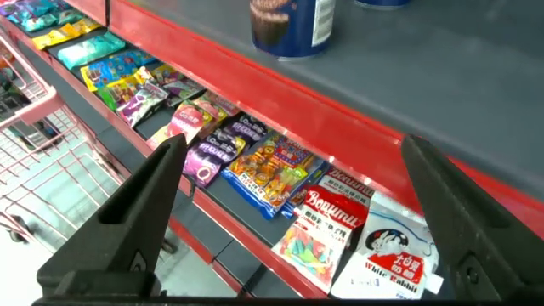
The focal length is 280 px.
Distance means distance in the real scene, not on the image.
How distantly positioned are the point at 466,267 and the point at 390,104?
129 mm

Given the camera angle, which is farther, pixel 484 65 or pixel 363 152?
pixel 484 65

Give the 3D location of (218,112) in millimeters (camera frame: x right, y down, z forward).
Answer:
(-149, -115, 773)

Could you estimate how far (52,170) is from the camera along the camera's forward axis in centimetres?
134.4

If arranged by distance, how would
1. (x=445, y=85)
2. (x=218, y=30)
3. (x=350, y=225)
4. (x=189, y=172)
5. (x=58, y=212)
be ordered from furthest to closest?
1. (x=58, y=212)
2. (x=189, y=172)
3. (x=350, y=225)
4. (x=218, y=30)
5. (x=445, y=85)

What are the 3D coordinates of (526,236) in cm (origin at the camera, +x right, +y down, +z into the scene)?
(6.7, 2.2, 7.6)

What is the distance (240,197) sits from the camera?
2.049 feet

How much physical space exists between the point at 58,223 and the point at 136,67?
2.497 feet

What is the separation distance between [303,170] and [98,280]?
1.895 ft

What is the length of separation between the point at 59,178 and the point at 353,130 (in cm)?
152.3

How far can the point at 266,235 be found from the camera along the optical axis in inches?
22.58

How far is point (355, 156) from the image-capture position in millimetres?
190

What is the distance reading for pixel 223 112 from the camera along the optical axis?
780 mm

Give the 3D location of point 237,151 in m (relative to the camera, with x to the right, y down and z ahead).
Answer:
(-0.087, -0.007, 0.692)

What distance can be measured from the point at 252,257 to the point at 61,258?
93.1 centimetres

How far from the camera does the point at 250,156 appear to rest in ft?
2.162

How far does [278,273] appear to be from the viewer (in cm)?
55.7

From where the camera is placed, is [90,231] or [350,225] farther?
[350,225]

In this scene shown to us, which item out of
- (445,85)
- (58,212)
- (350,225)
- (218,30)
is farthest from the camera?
(58,212)

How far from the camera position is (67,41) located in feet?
3.517

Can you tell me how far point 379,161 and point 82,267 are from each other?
0.163 metres

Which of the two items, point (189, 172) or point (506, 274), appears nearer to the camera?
point (506, 274)

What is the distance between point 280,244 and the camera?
0.556 m
